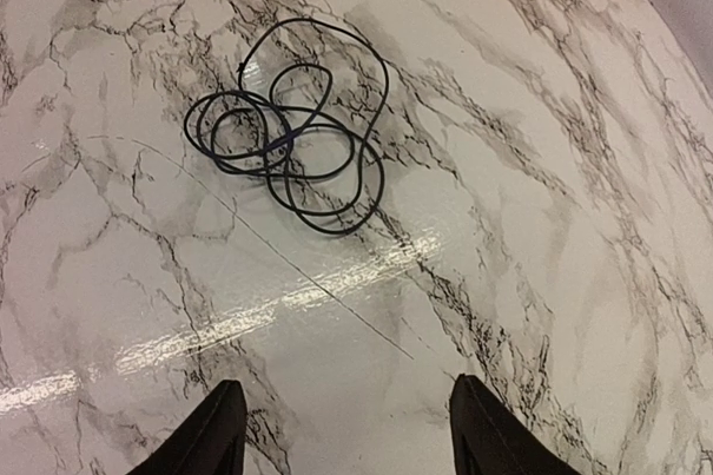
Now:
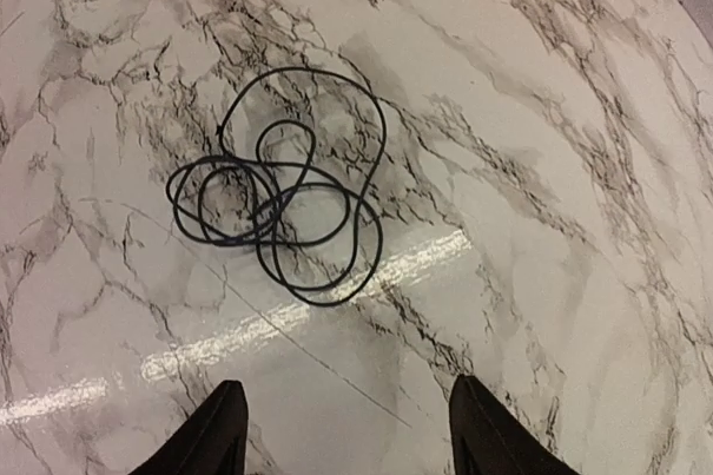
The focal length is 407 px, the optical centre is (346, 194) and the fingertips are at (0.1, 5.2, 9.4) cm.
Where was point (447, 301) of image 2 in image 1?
[443, 237]
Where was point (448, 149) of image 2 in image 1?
[442, 105]
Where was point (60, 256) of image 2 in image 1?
[65, 191]
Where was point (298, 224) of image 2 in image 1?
[306, 161]
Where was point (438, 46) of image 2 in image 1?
[432, 19]
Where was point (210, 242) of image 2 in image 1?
[221, 173]
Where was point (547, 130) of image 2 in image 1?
[529, 96]
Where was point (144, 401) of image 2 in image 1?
[146, 334]
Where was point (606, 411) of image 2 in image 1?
[593, 354]
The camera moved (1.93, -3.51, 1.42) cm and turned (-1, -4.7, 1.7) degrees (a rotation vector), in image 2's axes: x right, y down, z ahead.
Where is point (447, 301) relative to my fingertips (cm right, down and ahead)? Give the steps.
Match in image 1: (443, 237)
Lens distortion: small
With the camera's turn undone = (443, 237) rotated by (1, 4.7, -1.7) degrees = (480, 227)
Disparity in y = 227 - 301 = -74 px
Pixels from centre = 227 - 194 = 33 px
Depth = (focal length × move down - pixels from centre × move ahead) / disparity = (407 × (-3.51) - 33 × 1.42) / (-74) = (-1428.57 - 46.86) / (-74) = -1475.43 / (-74) = 19.9 cm
Right of the camera ≈ 5.2 cm
Down from the camera ≈ 5.4 cm
Offset = (right, down, depth) - fingertips = (5.2, 5.4, 19.9) - (0.1, 5.2, 9.4) = (5.1, 0.2, 10.5) cm
Between the fingers? no
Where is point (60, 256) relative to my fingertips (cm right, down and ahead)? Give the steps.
Match in image 1: (65, 191)
Lens distortion: too large to triangulate
Estimated depth ≈ 18.6 cm
Right of the camera ≈ -15.9 cm
Down from the camera ≈ 3.4 cm
Offset = (right, down, depth) - fingertips = (-15.9, 3.4, 18.6) - (0.1, 5.2, 9.4) = (-16.0, -1.8, 9.2) cm
Between the fingers? no
